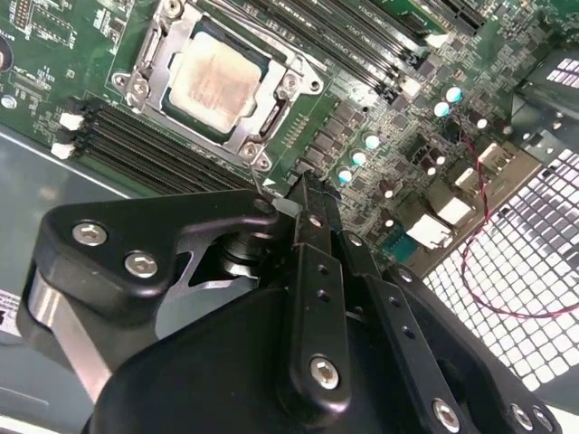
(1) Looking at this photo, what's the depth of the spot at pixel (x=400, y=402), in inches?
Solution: Roughly 2.7 in.
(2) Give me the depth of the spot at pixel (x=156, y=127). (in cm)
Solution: The camera is 21.4 cm from the spot at pixel (x=156, y=127).
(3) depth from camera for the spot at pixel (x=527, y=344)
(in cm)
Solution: Its depth is about 14.7 cm.
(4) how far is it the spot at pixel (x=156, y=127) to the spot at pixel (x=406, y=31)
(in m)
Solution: It comes to 0.149 m.
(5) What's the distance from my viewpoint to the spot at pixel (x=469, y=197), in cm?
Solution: I'd say 21.3 cm.
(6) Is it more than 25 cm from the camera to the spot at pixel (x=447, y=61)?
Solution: no
